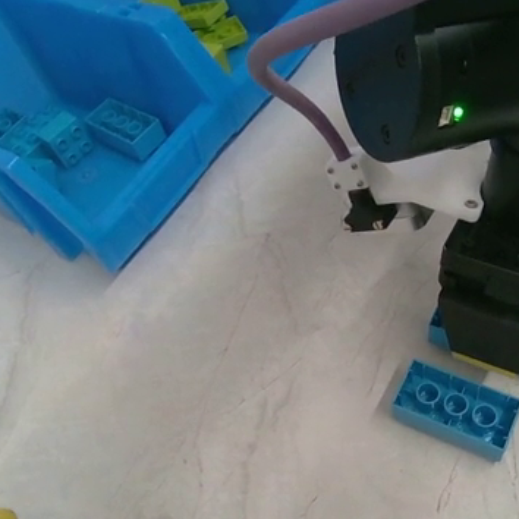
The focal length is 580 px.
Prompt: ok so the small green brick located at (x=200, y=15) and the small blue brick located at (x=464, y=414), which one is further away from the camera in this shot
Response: small green brick

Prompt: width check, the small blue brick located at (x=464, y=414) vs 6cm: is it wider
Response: No.

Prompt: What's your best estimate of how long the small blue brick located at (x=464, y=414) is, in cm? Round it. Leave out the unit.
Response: 6

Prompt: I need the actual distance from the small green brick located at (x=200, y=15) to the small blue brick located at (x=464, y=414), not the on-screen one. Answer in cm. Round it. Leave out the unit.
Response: 45

